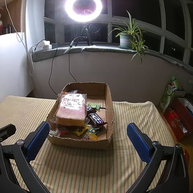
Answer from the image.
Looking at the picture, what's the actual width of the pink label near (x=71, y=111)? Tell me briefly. That'd be about 3.2 inches.
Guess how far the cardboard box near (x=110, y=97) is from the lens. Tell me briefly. It's about 12.1 inches away.
